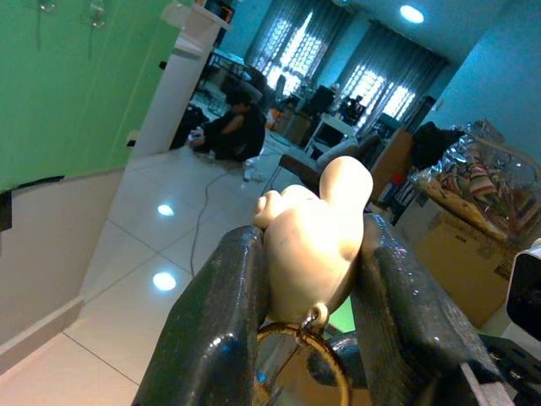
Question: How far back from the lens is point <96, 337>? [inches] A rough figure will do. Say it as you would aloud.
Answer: Thirty-seven inches

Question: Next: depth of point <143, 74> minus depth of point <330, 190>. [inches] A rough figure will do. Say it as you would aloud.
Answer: Twenty-three inches

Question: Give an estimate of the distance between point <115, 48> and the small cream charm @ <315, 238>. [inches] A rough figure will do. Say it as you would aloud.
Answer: Twenty-five inches

